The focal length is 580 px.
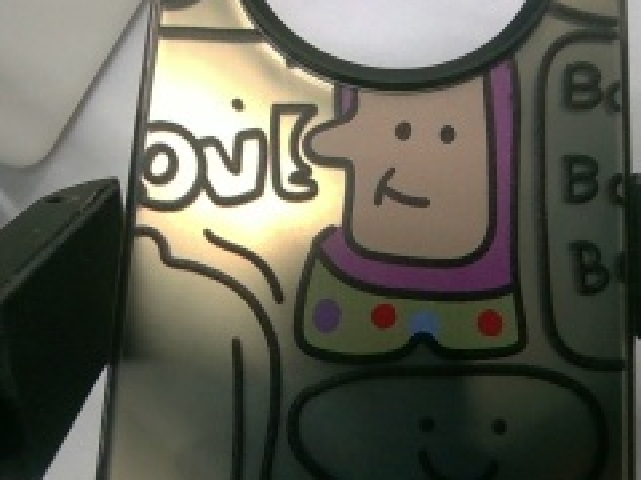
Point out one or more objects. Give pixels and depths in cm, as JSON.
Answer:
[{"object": "phone case", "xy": [380, 246], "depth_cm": 8.0}]

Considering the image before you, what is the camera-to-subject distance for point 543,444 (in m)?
0.081

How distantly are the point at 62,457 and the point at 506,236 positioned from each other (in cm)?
21.6

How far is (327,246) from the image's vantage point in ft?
0.263

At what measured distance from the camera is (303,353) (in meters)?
0.083

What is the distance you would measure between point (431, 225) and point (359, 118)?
0.018 meters

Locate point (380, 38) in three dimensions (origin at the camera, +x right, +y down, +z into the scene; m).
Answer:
(0.022, -0.073, 0.208)

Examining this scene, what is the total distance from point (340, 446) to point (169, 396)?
0.025 m

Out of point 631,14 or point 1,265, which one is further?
point 631,14

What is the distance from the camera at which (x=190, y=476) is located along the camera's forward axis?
0.079m

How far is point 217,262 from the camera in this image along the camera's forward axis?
0.262ft

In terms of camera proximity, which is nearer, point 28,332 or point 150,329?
point 28,332

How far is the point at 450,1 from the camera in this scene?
19.6 centimetres

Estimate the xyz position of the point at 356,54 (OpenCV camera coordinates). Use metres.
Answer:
(0.013, -0.069, 0.212)

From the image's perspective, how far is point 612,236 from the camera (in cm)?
8.0

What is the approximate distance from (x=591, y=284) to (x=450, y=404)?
2.6 centimetres

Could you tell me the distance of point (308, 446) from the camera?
82 mm

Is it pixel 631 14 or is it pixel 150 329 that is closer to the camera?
pixel 150 329
